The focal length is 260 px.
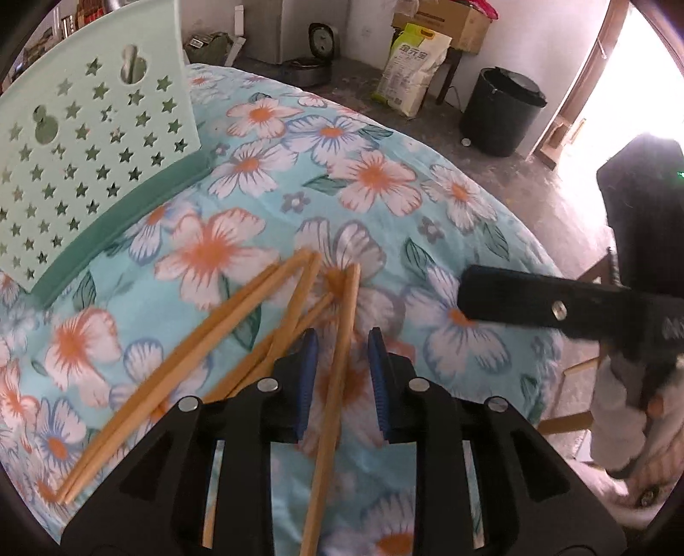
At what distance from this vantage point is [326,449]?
9.2 cm

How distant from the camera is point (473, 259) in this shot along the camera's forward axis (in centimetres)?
15.5

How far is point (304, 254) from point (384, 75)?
1423mm

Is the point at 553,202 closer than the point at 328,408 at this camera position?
No

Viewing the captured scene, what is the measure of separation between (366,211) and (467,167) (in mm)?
1151

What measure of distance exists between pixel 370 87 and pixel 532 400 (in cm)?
176.0

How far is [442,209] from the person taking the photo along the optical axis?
0.566 ft

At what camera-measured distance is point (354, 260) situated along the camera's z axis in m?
0.14

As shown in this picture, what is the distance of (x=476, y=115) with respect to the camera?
1051 millimetres

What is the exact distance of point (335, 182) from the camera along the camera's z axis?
0.17 metres

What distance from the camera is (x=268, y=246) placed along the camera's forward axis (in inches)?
5.58

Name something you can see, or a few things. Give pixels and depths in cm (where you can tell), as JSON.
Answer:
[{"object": "mint star-punched basket", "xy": [85, 171]}, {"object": "floral cloth", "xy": [427, 205], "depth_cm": 17.2}, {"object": "chopsticks", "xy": [239, 308], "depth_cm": 11.8}]

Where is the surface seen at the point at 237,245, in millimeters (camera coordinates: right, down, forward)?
(-60, -15, 139)

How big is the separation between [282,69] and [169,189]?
1.55 m

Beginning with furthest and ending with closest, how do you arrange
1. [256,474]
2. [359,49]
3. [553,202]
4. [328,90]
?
1. [359,49]
2. [328,90]
3. [553,202]
4. [256,474]

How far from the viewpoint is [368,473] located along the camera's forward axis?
0.297 ft

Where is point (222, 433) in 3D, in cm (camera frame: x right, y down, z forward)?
(-3.8, 5.0, 6.4)

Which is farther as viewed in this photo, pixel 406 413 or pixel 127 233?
pixel 127 233
